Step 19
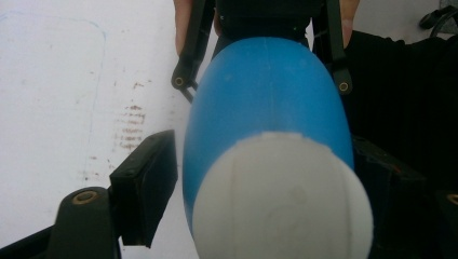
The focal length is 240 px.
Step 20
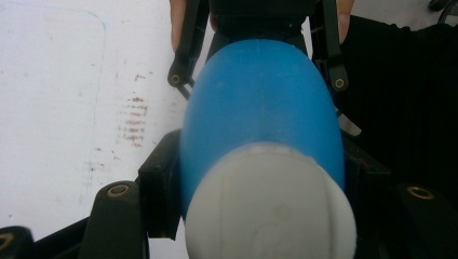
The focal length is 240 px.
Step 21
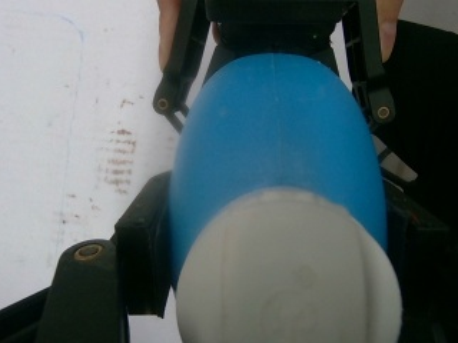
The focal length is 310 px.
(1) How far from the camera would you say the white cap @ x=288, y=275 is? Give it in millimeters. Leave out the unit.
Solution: 53
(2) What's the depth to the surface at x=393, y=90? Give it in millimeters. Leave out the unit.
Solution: 436
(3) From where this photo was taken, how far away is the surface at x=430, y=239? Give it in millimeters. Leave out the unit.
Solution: 70
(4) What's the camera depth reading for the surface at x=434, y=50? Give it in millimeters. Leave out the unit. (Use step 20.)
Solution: 390
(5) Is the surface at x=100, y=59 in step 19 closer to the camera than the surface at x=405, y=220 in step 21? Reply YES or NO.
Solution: NO.
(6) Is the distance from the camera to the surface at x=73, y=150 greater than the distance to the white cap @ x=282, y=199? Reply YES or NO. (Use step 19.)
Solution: YES.
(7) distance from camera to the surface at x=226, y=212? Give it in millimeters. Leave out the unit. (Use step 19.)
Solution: 53
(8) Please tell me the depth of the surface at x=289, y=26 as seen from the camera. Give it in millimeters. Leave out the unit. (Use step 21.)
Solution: 107
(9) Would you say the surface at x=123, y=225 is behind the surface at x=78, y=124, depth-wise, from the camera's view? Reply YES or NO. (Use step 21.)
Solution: NO.
